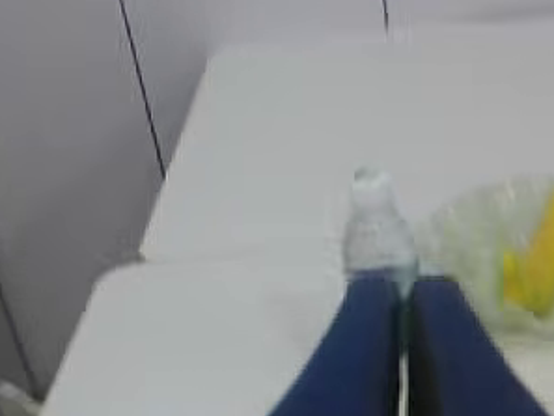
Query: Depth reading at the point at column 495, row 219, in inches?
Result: Estimated at 33.6 inches.
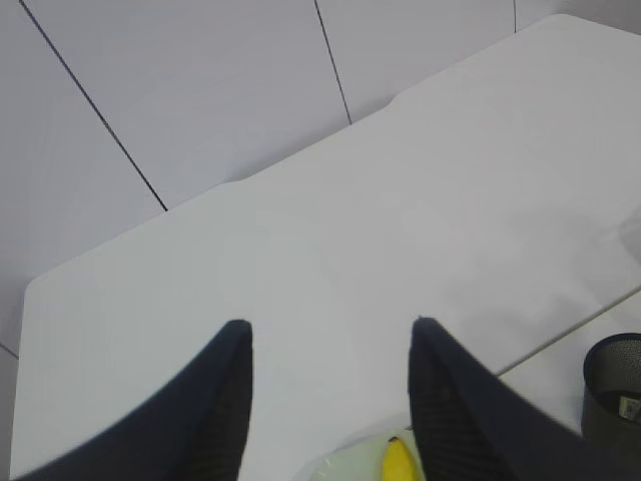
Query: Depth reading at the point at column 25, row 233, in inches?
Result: Estimated at 33.5 inches.
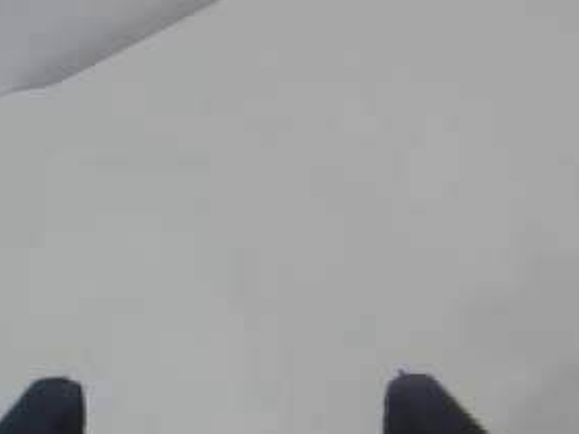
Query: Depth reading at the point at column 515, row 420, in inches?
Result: Estimated at 22.9 inches.
